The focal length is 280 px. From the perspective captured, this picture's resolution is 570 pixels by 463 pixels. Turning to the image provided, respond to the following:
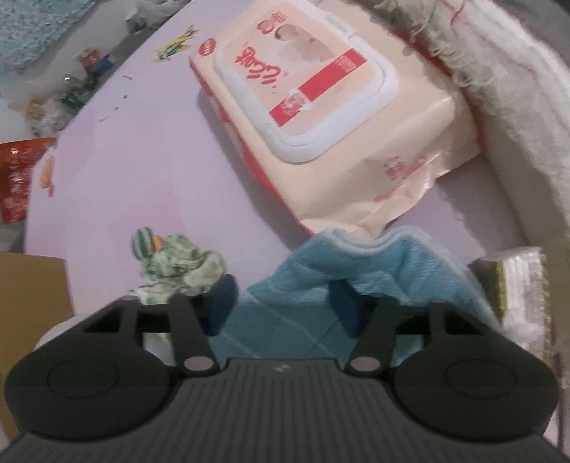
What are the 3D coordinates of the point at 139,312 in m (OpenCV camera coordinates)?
(-0.043, 0.025, 0.074)

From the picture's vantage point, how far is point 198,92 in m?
0.22

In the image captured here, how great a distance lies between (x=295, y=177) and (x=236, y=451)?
0.368ft

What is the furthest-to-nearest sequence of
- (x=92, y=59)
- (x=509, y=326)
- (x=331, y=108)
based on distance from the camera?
(x=92, y=59)
(x=331, y=108)
(x=509, y=326)

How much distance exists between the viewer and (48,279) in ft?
0.80

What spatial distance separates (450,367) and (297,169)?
102mm

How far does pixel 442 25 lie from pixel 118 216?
0.28 metres

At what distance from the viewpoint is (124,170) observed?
0.24 m

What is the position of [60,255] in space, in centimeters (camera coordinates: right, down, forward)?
(-26.4, 3.2, 25.8)

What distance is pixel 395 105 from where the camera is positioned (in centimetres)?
11.2

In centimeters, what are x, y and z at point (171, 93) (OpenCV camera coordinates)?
(-11.0, -13.2, 23.5)

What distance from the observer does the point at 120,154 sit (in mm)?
245

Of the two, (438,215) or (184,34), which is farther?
(184,34)

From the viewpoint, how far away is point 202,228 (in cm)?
19.8

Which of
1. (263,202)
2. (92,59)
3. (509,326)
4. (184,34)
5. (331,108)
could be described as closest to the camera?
(509,326)

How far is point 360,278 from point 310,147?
0.203 feet

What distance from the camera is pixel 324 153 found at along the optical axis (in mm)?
124

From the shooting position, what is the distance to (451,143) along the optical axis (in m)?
0.12

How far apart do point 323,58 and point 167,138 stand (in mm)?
159

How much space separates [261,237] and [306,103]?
0.09 meters

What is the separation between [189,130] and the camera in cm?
21.8

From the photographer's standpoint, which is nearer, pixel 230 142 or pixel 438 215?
pixel 438 215

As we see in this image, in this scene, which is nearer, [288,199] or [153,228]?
[288,199]
